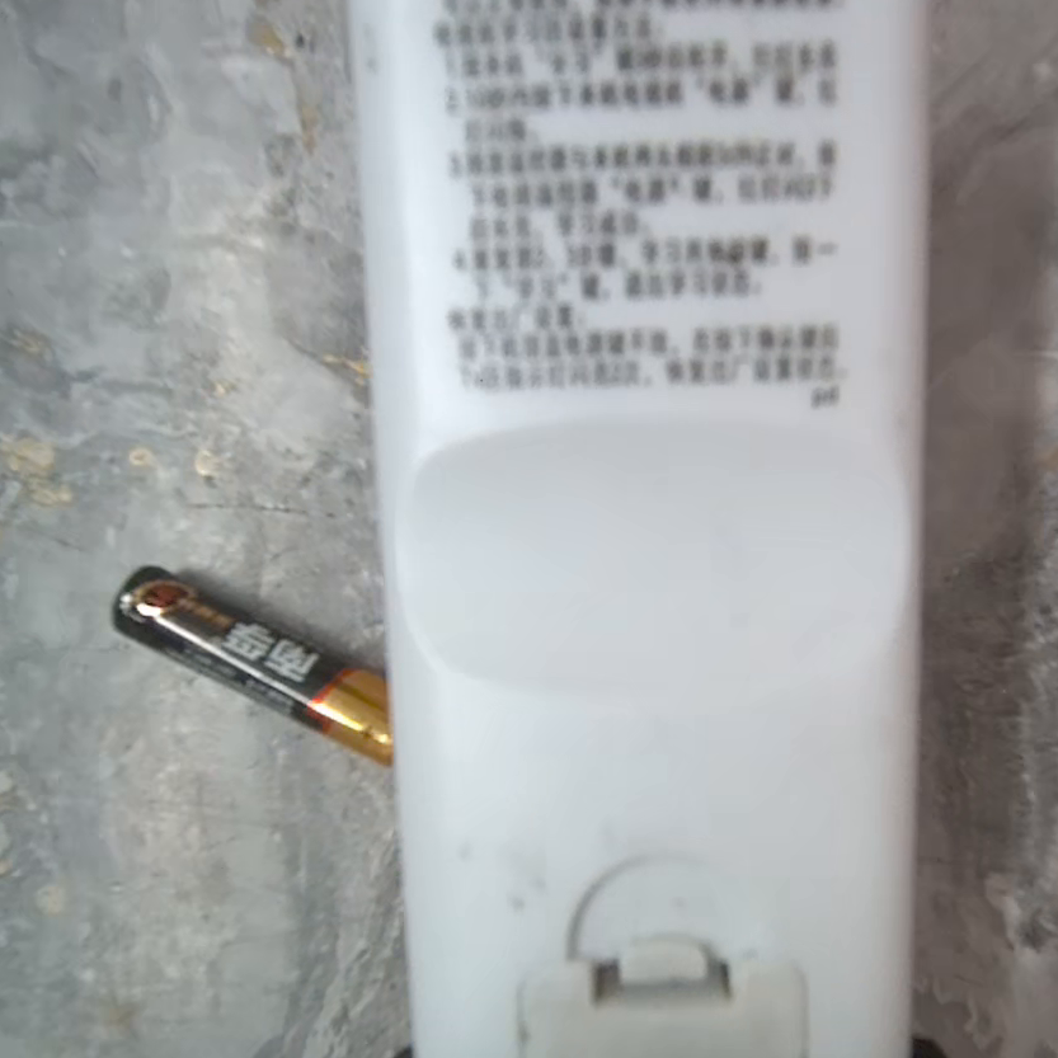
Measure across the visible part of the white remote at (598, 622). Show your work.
True span: about 4.5 cm
Edge pixels: (386, 622), (920, 622)
Span in pixels = 920 - 386 = 534 px
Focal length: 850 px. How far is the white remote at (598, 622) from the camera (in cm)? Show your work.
Distance from the camera = focal length * true span / span in pixels = 850 * 4.5 / 534 = 7.2 cm
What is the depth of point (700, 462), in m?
0.069
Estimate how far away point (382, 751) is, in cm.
11.7
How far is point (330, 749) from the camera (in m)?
0.126
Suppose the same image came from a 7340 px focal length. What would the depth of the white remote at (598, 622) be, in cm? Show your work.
Distance from the camera = focal length * true span / span in pixels = 7340 * 4.5 / 534 = 61.9 cm
